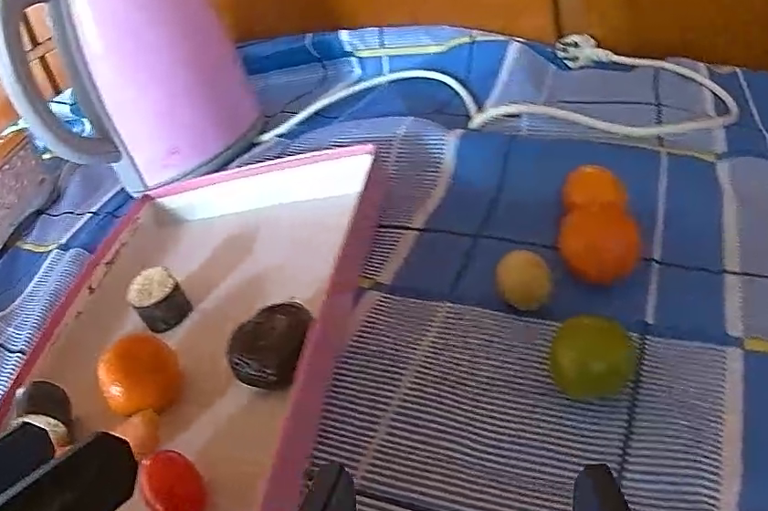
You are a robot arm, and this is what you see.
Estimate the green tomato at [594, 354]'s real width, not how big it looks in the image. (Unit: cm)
3.3 centimetres.
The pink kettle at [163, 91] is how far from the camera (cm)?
35.9 centimetres.
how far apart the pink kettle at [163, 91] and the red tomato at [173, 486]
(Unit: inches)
12.6 inches.
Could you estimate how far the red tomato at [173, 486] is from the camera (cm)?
18.6 centimetres.
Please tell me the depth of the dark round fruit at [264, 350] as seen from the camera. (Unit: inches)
8.9 inches.
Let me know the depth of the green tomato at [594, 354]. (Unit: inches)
8.0 inches.
